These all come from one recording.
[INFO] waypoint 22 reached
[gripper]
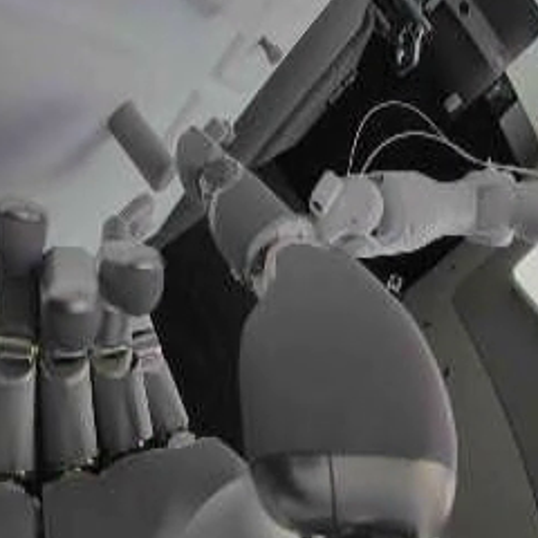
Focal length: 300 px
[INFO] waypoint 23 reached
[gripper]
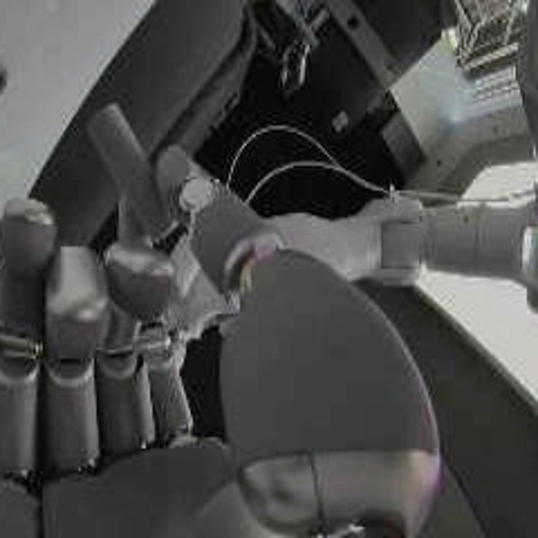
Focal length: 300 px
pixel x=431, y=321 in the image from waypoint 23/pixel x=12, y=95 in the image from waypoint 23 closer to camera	pixel x=12, y=95 in the image from waypoint 23
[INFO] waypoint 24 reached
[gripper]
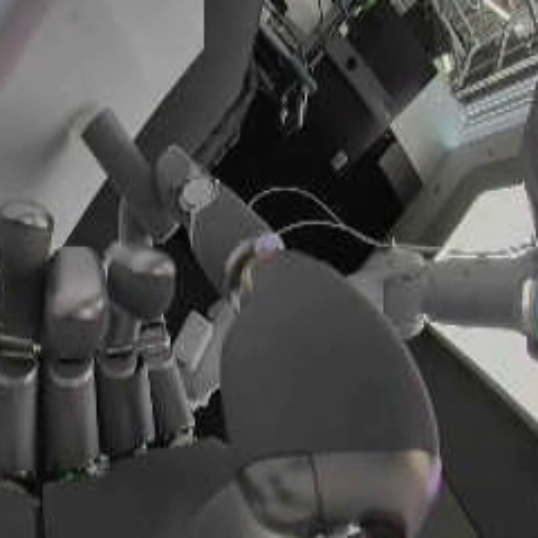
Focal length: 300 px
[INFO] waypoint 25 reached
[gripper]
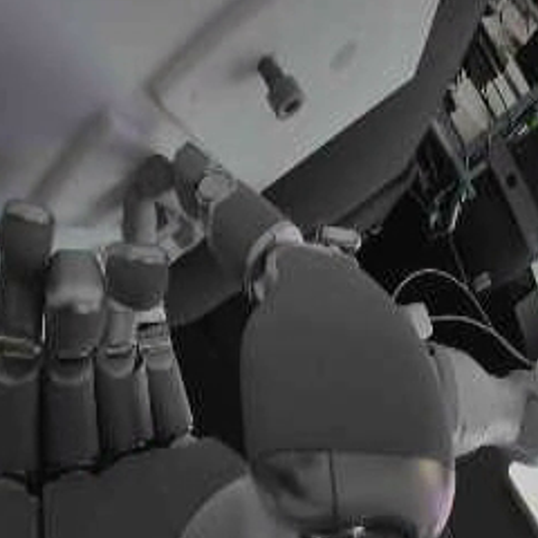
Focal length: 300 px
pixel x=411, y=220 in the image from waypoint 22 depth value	45.6cm
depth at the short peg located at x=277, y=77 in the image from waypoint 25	10.8cm
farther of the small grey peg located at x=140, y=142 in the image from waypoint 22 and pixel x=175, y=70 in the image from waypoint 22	pixel x=175, y=70 in the image from waypoint 22
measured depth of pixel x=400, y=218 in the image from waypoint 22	45.1cm
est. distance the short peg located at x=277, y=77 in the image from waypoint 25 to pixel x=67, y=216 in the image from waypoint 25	10.3cm
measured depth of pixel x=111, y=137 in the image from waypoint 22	14.3cm
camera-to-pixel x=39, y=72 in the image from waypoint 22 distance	7.2cm
